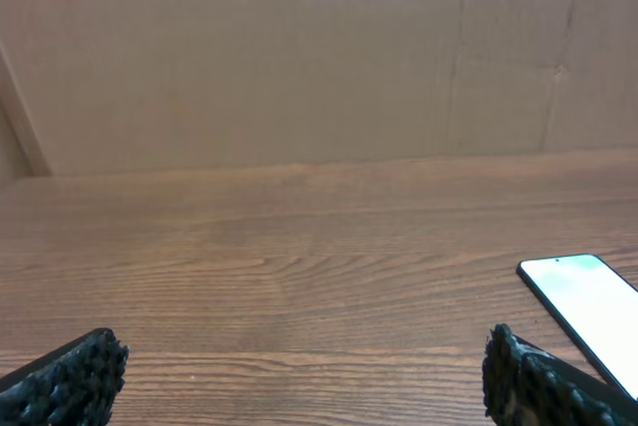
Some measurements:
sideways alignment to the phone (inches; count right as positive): +9.3
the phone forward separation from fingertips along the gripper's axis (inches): 5.6
